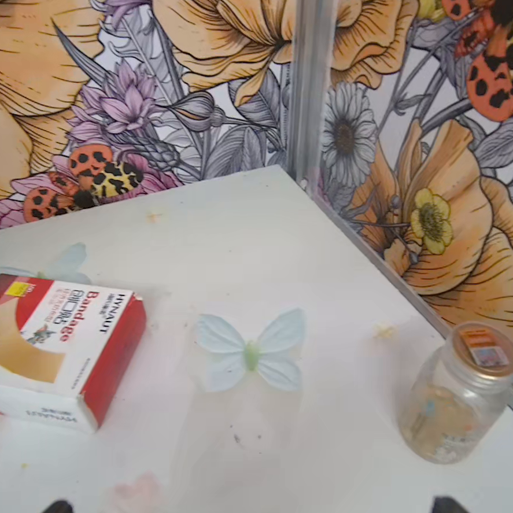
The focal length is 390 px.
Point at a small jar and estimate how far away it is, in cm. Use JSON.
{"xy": [452, 409], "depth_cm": 24.0}
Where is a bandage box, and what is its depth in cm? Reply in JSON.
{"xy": [32, 358], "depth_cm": 29.0}
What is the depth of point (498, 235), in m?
0.34
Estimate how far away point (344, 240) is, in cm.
45.0
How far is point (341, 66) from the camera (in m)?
0.48
